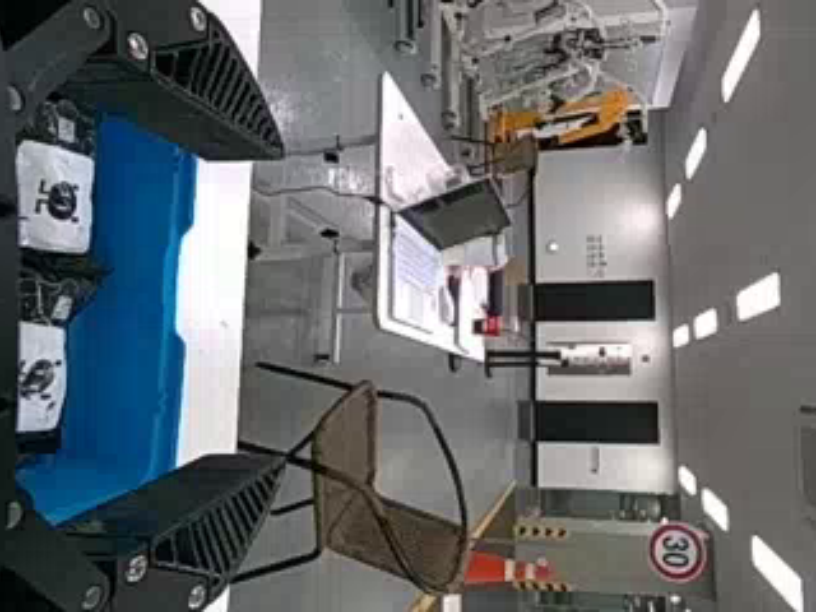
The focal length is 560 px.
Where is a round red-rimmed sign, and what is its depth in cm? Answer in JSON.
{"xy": [679, 541], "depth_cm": 446.4}
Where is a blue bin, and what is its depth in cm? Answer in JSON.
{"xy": [126, 348], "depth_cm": 39.9}
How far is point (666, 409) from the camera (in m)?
9.324
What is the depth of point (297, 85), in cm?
232.9
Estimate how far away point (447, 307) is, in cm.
168.2
